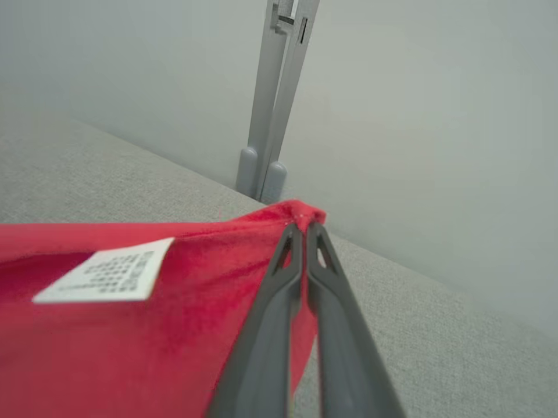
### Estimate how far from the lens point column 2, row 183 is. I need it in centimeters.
26.0 centimeters

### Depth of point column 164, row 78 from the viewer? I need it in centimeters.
59.7 centimeters

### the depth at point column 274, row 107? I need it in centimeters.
53.6 centimeters

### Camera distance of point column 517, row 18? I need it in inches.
12.9 inches

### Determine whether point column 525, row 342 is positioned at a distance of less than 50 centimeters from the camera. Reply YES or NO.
YES

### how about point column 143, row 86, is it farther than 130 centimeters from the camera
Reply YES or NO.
NO

